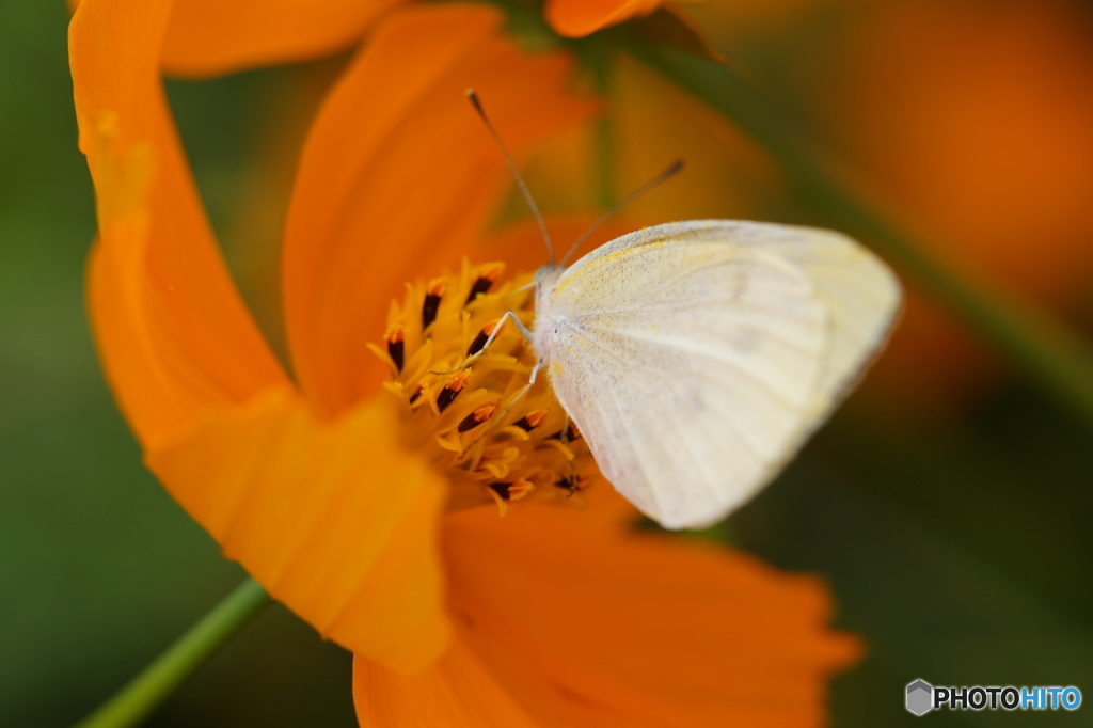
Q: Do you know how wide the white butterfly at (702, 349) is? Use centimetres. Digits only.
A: 2.9
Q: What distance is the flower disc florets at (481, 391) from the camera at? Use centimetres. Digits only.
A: 12.9
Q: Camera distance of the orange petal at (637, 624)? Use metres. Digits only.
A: 0.140
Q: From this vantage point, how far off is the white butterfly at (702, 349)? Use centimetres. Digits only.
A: 12.9
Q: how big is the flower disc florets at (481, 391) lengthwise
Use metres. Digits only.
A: 0.017
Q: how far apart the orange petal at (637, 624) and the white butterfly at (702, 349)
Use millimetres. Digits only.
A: 23
